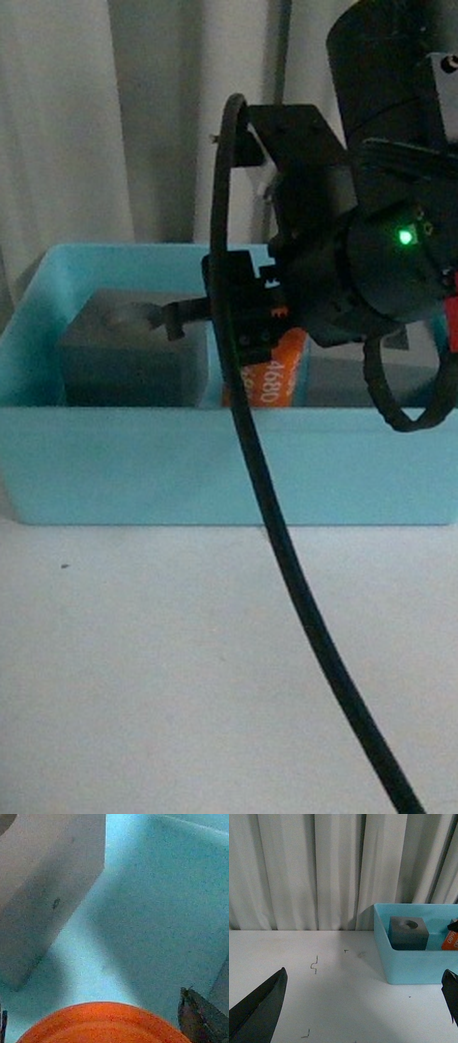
**the depth at the cubes located at (26, 874)? (Unit: cm) Round it. Write numbers in words.**
Sixteen centimetres

**Which is further into the scene, the spot at pixel (60, 871) or the spot at pixel (189, 963)?**
The spot at pixel (189, 963)

**Which one's nearer, the spot at pixel (108, 989) or the spot at pixel (43, 881)?**
The spot at pixel (43, 881)

**Quick one: depth of the spot at pixel (118, 902)? (Unit: cm) Round it. Write numbers in words.**
Twenty-five centimetres

**Distance, the spot at pixel (189, 963) to the cubes located at (26, 874)? (Unit: cm) Round it. Write numbers in words.**
Eleven centimetres

**Work out whether the spot at pixel (85, 1013) or the spot at pixel (125, 934) is the more distant one.**
The spot at pixel (125, 934)

**How far from the spot at pixel (85, 1013) is the spot at pixel (60, 871)? (Unit: cm) Round it. Write numbers in words.**
Twelve centimetres

